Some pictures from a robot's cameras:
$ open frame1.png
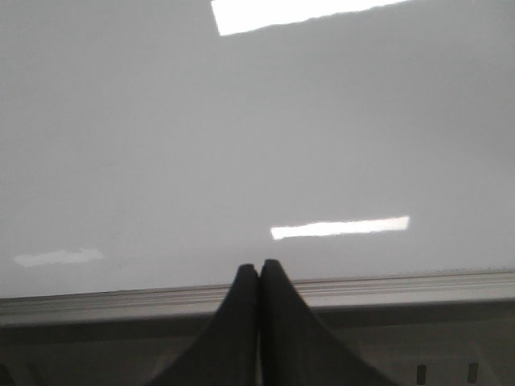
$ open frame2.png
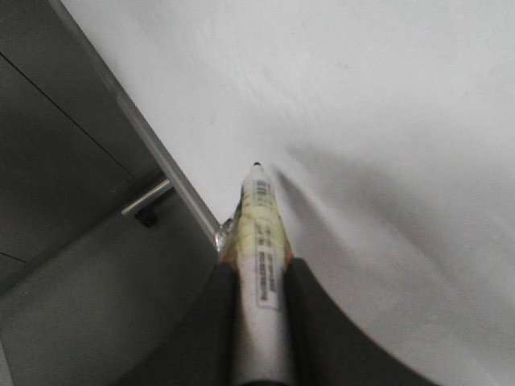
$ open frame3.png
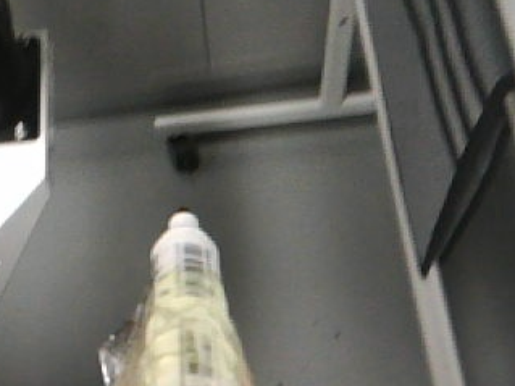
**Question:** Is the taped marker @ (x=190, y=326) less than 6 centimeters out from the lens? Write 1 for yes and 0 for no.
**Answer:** 0

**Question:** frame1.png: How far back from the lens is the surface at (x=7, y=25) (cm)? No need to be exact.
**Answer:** ~32 centimeters.

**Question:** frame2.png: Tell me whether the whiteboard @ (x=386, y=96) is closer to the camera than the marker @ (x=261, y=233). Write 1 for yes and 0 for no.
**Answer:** 0

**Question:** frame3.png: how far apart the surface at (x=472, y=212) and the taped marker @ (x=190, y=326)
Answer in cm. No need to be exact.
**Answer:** ~55 centimeters.

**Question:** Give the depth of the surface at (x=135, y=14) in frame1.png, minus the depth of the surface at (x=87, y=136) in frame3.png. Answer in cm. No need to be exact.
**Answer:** -107 centimeters.

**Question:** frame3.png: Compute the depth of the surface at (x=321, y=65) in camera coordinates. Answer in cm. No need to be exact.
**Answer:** ~125 centimeters.

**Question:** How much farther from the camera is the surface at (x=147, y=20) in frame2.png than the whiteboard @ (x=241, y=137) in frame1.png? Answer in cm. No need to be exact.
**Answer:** 4 centimeters.

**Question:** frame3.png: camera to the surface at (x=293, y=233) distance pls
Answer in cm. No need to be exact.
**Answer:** ~125 centimeters.

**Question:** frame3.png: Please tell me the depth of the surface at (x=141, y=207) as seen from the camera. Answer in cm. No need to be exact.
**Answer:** ~130 centimeters.

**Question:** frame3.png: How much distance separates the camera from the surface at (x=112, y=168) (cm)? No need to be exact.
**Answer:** ~134 centimeters.

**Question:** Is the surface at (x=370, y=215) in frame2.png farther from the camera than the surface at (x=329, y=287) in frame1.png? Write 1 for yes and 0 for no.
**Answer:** 0

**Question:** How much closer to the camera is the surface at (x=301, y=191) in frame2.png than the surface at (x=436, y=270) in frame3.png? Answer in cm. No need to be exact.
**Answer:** 52 centimeters.

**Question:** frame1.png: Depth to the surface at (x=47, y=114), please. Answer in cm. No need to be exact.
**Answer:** ~30 centimeters.

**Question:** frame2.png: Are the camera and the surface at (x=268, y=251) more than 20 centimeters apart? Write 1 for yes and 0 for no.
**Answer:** 0

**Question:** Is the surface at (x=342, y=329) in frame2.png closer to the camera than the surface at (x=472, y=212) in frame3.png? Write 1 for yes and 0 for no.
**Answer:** 1

